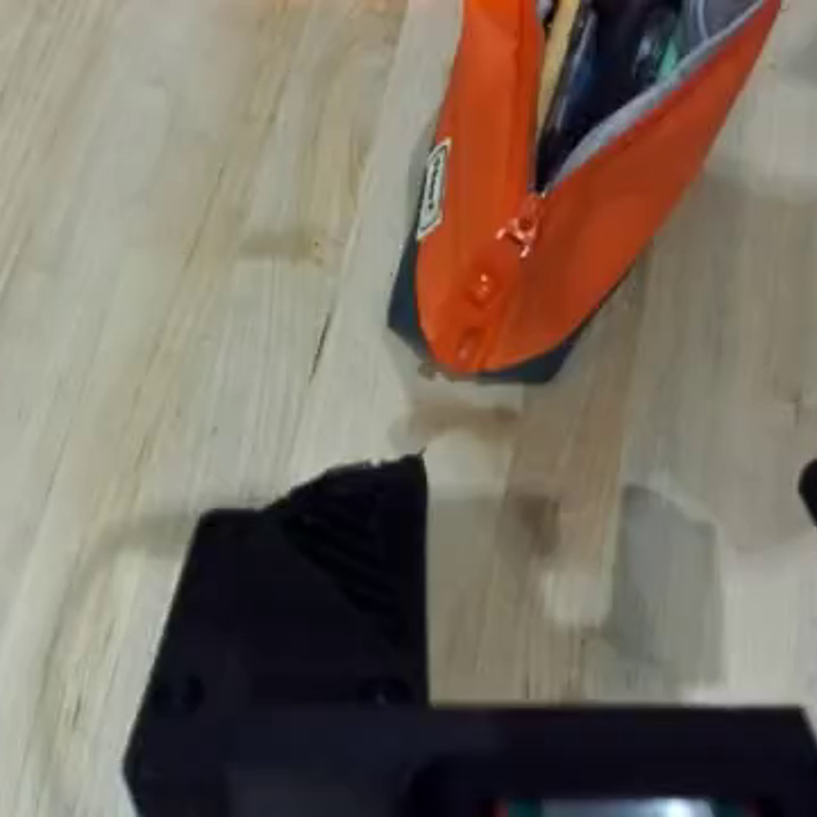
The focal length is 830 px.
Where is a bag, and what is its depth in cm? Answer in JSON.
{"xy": [523, 246], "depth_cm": 27.7}
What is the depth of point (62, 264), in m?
0.359
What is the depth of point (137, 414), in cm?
34.6
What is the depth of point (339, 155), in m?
0.378
